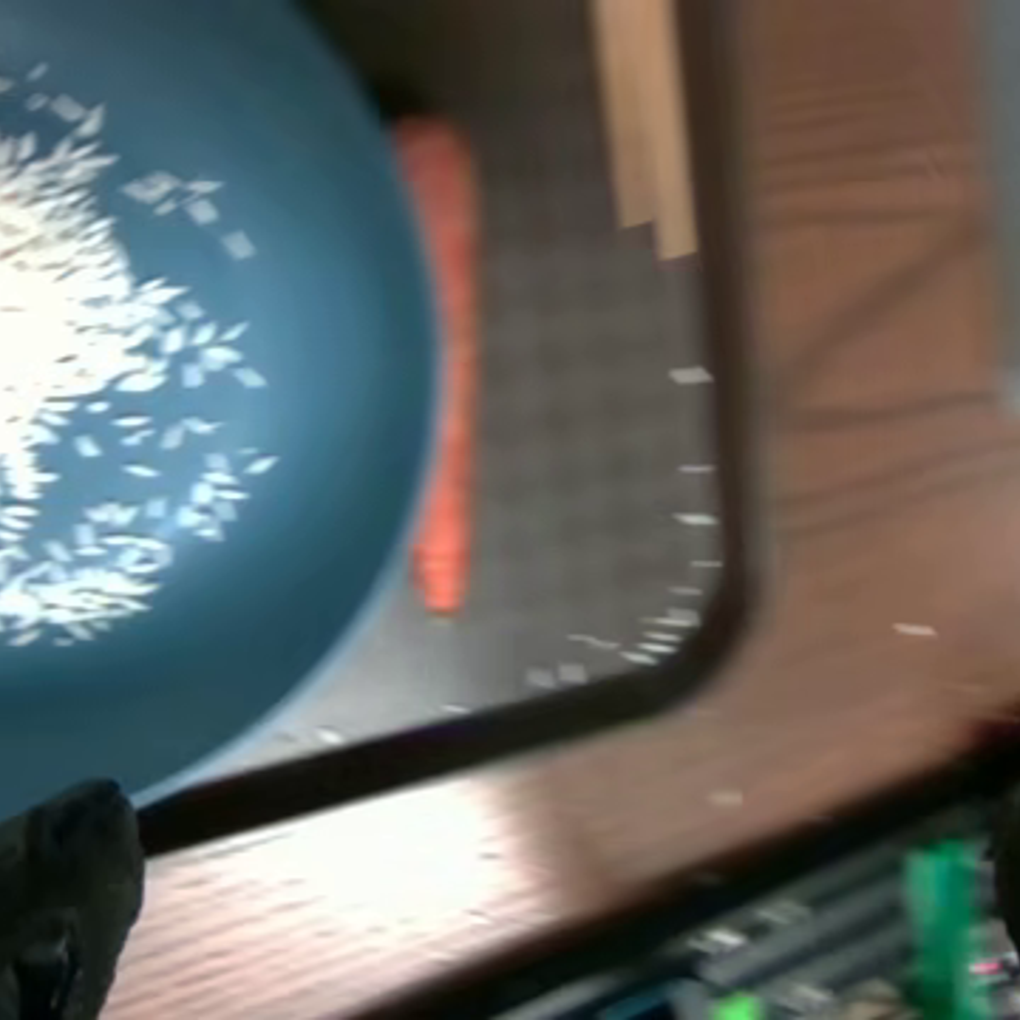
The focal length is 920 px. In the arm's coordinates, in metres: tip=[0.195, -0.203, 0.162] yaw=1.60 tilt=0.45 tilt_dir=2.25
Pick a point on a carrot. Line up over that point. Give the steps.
Carrot: pixel (432, 145)
Where the gripper would land: (357, 548)
Offset right in the image ≈ 0.027 m
Offset up in the image ≈ 0.100 m
Image right, in the arm's axes = (cos(yaw), sin(yaw)) = (cos(1.60), sin(1.60)) = (-0.029, 1.000)
Image up, in the arm's axes = (-sin(yaw), cos(yaw)) = (-1.000, -0.029)
Move = offset right · image right + offset up · image up = 0.027 · (-0.029, 1.000) + 0.100 · (-1.000, -0.029) = (-0.101, 0.024) m
Goal = tip + move = (0.195, -0.203) + (-0.101, 0.024) = (0.094, -0.179) m
Distance to move = √((-0.101)² + 0.024²) = 0.104 m
Lined up before moving (within 0.02 m)? 0.104 ≥ 0.02, so no
